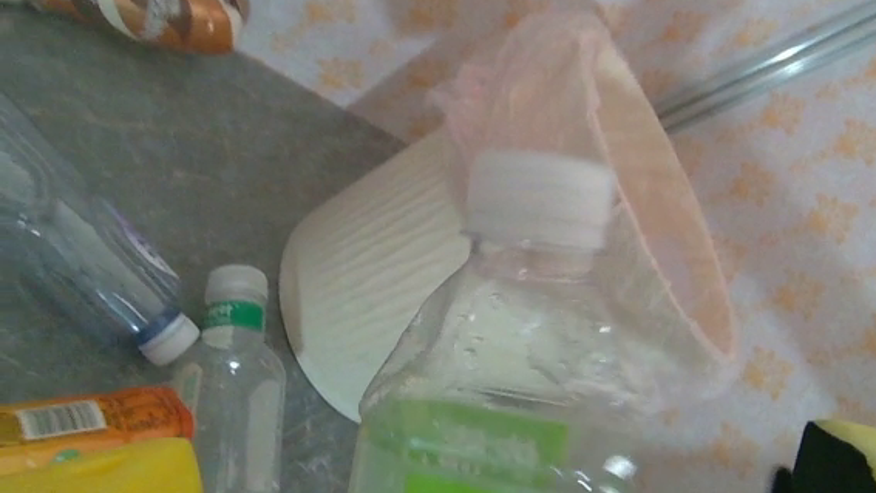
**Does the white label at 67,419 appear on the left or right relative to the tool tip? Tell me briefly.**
Easy: left.

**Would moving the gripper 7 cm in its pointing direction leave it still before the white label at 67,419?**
yep

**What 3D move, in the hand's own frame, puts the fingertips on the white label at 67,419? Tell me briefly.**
Move 20.2 cm left, 13.3 cm down and 14.4 cm forward.

